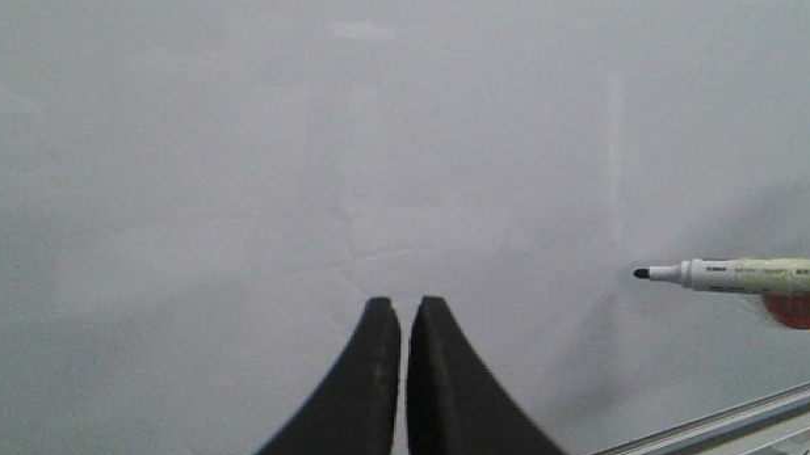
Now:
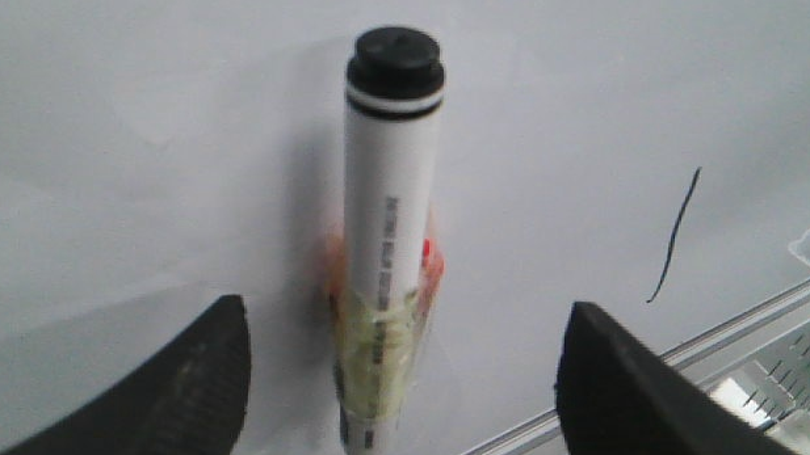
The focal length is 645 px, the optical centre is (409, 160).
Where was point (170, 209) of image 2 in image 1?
[355, 226]
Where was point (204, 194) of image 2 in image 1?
[371, 222]
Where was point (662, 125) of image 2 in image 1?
[604, 236]
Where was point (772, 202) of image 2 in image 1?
[688, 317]
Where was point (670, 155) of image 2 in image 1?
[610, 258]
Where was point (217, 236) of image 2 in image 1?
[369, 248]
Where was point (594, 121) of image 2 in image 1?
[563, 224]
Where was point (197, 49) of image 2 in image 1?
[391, 150]
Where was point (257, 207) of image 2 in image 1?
[390, 235]
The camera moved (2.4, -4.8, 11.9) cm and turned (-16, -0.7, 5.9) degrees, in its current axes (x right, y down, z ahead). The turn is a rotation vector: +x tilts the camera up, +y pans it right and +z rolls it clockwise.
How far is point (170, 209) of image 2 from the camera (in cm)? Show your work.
Match in image 1: (355, 226)
Lens distortion: small
Corrected for the turn = (355, 226) rotated by (16, 0.7, -5.9) degrees = (360, 50)
Disparity in x = 360 − 170 = 190 px
Pixels from centre = 360 − 409 = -49 px
Depth = (focal length × move right − pixels from centre × move ahead) / disparity = (645 × 2.4 − (-49) × 11.9) / 190 = (1548 − (-583.1)) / 190 = 2131.1 / 190 = 11.2 cm
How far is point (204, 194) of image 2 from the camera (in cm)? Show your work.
Match in image 1: (371, 222)
Lens distortion: small
Corrected for the turn = (371, 222) rotated by (16, 0.7, -5.9) degrees = (376, 44)
Disparity in x = 376 − 204 = 172 px
Pixels from centre = 376 − 409 = -33 px
Depth = (focal length × move right − pixels from centre × move ahead) / disparity = (645 × 2.4 − (-33) × 11.9) / 172 = (1548 − (-392.7)) / 172 = 1940.7 / 172 = 11.3 cm
